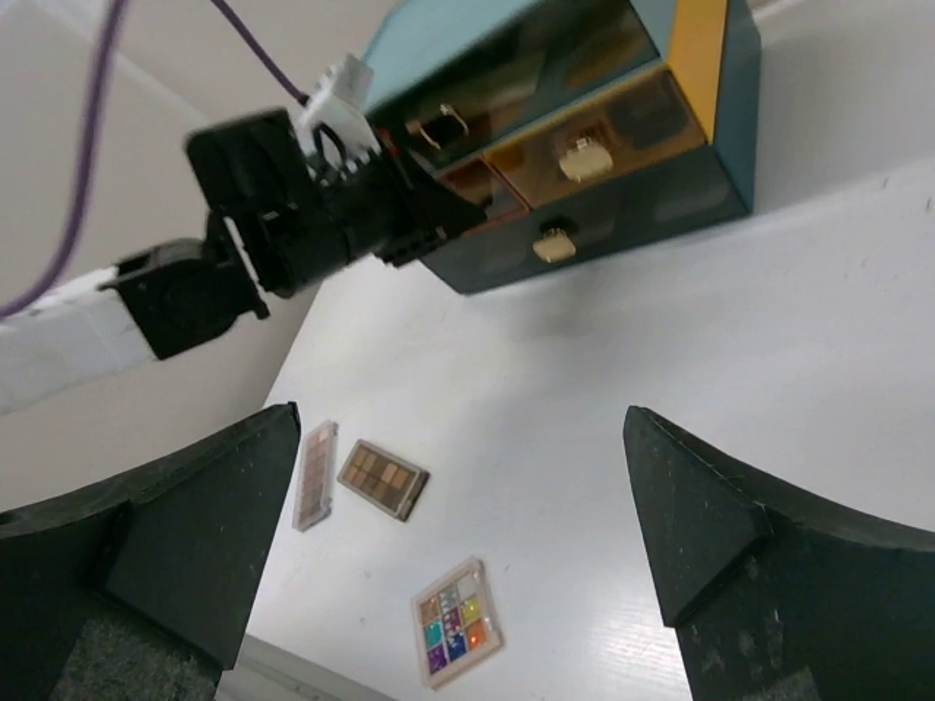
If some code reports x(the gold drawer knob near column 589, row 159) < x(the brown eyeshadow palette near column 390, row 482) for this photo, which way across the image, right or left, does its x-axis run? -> Left
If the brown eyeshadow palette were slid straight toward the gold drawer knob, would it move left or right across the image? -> Right
